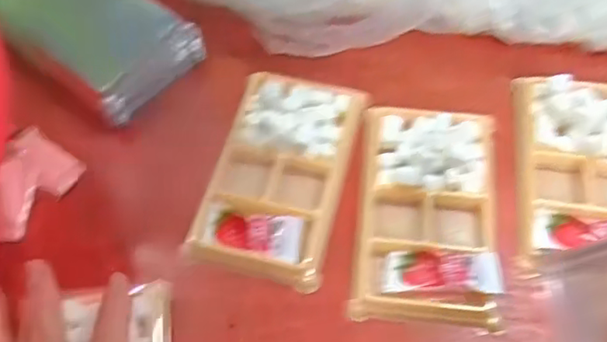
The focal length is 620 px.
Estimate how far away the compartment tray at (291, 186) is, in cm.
36.8
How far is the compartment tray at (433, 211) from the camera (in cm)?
35.2
